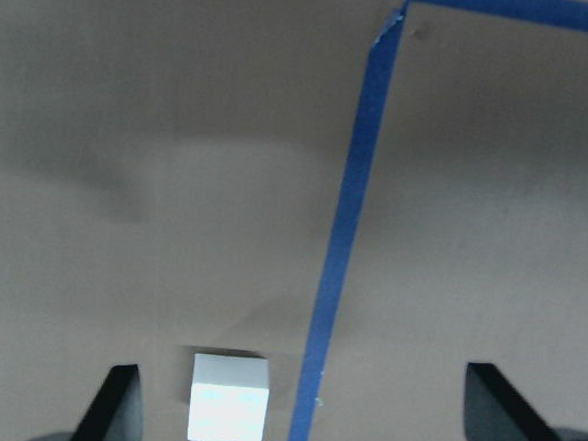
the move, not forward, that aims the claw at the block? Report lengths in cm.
2.7 to the left / 4.2 down
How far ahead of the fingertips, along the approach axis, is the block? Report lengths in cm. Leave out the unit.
6.0
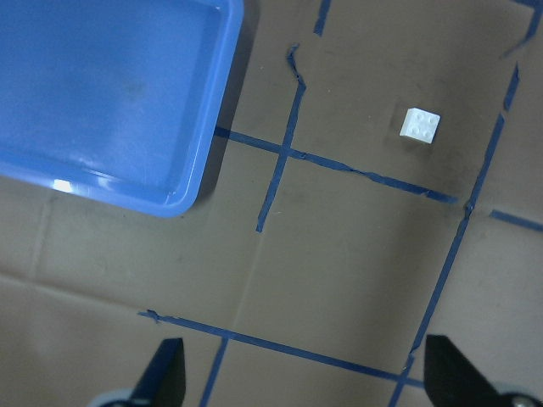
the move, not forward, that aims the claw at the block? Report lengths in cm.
15.3 to the right / 11.6 up
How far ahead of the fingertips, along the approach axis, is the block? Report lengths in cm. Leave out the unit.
29.7
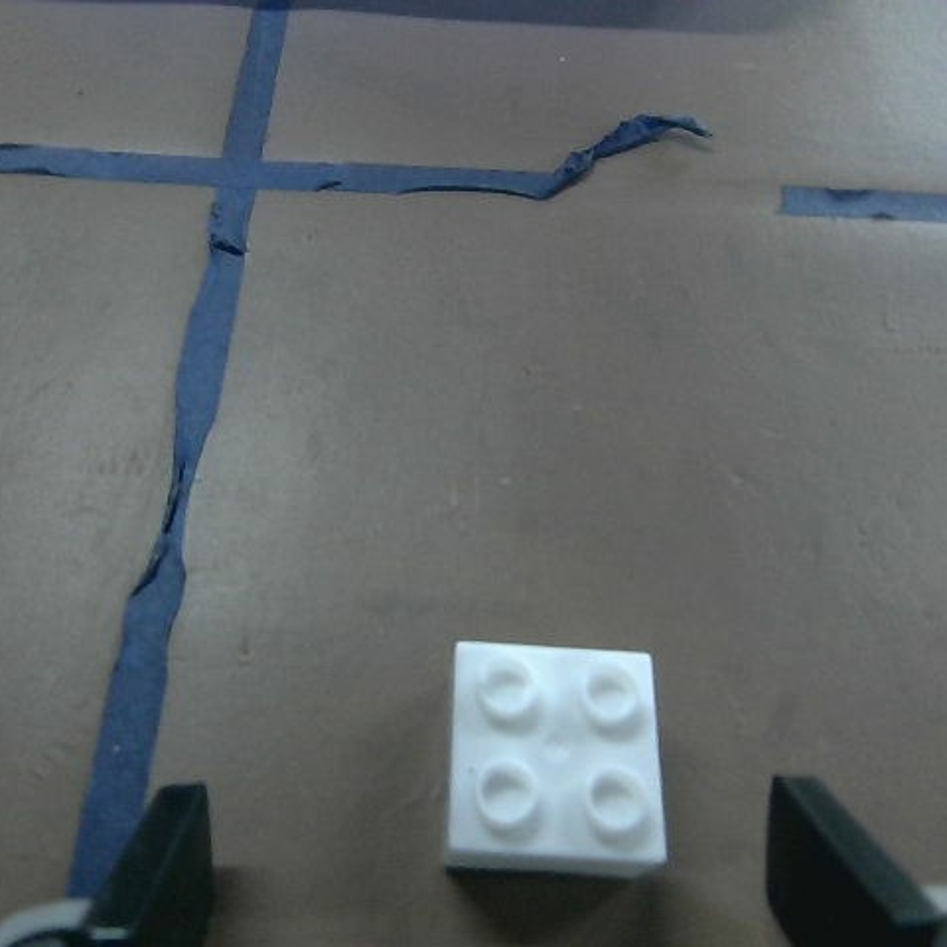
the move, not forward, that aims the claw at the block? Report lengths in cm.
1.0 to the right / 2.1 up
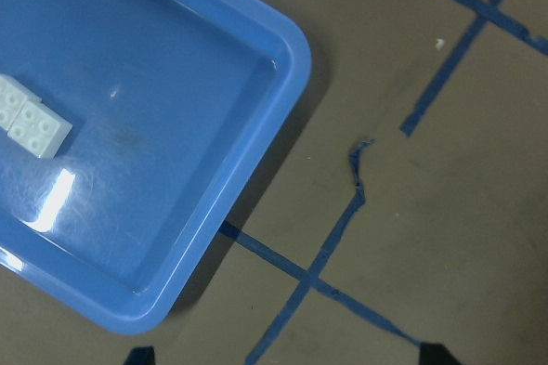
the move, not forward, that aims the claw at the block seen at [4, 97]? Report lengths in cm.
20.2 to the left / 11.5 up
